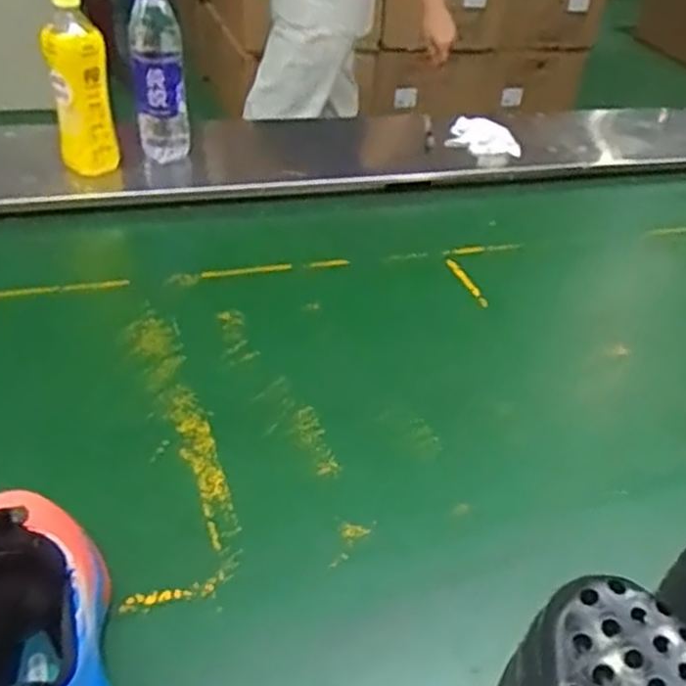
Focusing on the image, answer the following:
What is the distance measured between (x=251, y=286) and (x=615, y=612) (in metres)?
0.645

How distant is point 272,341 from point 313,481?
25.5 centimetres

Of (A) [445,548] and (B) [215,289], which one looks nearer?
(A) [445,548]

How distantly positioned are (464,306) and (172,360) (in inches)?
14.29

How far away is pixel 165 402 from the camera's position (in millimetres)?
761

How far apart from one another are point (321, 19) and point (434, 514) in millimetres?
1547

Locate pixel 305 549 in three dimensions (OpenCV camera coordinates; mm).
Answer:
(-30, 166, 616)

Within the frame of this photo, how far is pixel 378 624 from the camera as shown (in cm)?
57.0

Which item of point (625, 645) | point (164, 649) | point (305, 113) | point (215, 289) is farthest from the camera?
point (305, 113)

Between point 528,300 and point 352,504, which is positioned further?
point 528,300

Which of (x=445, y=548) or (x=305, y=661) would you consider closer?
(x=305, y=661)

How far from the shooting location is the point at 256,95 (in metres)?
2.092

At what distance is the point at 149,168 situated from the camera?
1.183 metres

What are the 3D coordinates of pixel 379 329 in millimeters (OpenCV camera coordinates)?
(45, -15, 939)

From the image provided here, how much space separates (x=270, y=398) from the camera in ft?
2.508

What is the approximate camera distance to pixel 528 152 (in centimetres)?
132.8

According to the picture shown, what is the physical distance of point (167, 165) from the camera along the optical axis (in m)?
1.182

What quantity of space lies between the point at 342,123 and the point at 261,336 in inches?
49.09

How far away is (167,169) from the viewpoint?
1.186 metres

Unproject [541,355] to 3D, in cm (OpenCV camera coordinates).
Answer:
(24.6, 1.6, 95.0)

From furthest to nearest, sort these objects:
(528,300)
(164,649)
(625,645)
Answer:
(528,300) → (164,649) → (625,645)

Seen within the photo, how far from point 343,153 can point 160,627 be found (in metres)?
1.640

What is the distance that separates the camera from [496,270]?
40.50 inches
